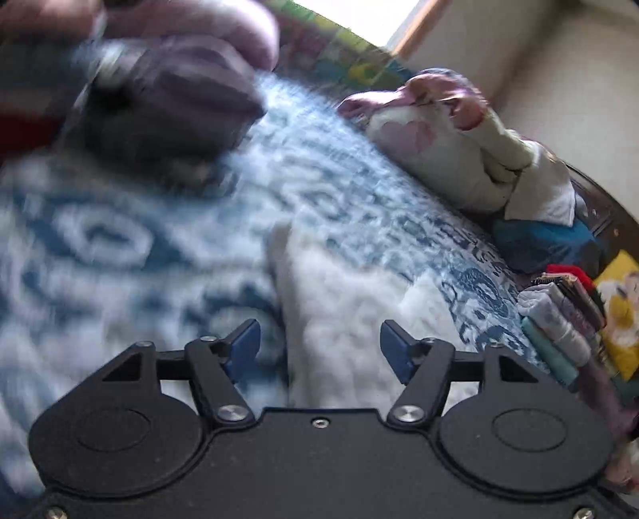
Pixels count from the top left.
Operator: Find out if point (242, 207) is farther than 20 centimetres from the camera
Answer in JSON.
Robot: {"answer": true}
